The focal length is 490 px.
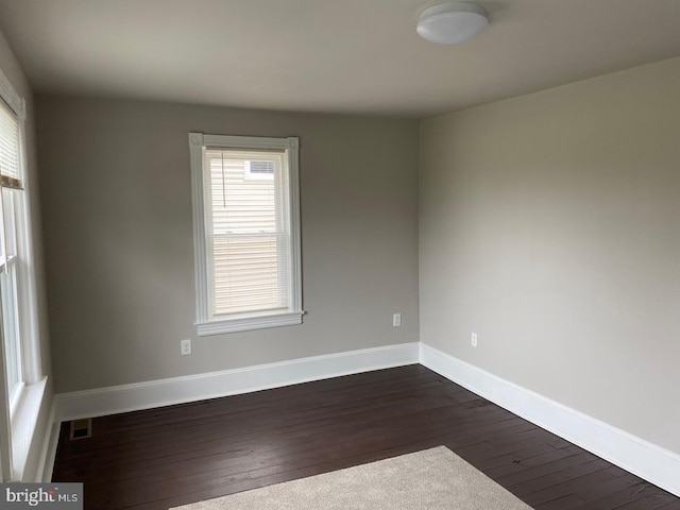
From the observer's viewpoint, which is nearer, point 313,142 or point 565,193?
point 565,193

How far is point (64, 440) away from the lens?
3.19 metres

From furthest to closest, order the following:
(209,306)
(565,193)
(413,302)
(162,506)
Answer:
(413,302), (209,306), (565,193), (162,506)

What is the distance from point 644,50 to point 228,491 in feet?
10.2

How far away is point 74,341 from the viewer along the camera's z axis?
3.53 meters

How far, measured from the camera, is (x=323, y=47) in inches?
91.1

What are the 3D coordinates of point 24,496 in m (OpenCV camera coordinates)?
(-1.17, 0.90, 1.83)

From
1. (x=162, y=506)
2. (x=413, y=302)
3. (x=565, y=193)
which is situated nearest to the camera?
(x=162, y=506)

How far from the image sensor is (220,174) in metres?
3.89

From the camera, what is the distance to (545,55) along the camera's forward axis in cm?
249

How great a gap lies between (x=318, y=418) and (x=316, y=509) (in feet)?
3.59

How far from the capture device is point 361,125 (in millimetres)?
4320

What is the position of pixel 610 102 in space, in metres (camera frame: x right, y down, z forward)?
(1.58, -0.89, 2.86)

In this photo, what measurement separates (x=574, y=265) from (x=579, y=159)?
66 cm

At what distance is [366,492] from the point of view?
2.61 meters

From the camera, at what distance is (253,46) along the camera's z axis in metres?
2.30

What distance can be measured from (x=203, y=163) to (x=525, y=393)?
2.95 m

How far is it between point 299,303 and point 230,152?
53.8 inches

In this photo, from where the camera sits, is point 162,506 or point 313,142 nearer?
point 162,506

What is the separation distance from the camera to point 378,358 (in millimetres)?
4570

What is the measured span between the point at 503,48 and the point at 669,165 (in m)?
1.10

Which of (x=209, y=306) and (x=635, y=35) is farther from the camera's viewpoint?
(x=209, y=306)

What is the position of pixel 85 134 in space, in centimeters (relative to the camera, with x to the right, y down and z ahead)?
(-179, -85, 345)
